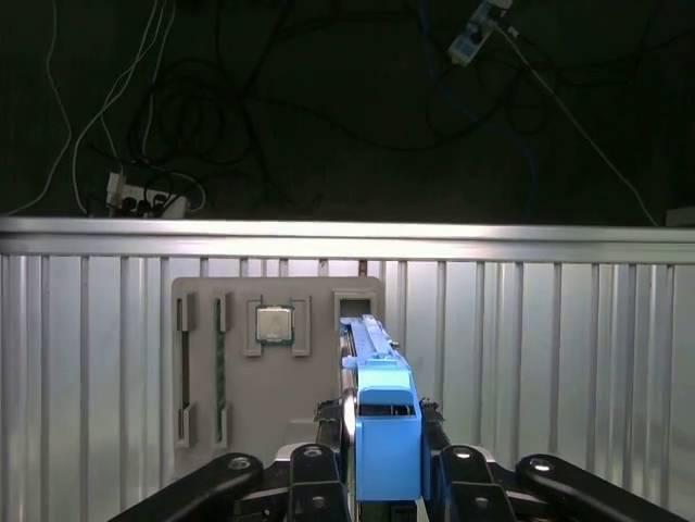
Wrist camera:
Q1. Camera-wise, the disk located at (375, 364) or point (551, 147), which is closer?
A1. the disk located at (375, 364)

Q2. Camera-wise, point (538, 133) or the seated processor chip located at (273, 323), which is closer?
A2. the seated processor chip located at (273, 323)

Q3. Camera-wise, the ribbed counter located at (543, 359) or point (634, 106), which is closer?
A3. the ribbed counter located at (543, 359)

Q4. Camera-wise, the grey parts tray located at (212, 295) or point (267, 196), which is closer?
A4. the grey parts tray located at (212, 295)

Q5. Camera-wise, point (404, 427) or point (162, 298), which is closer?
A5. point (404, 427)

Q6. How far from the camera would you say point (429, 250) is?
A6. about 0.433 metres

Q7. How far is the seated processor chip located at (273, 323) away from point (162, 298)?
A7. about 0.117 metres

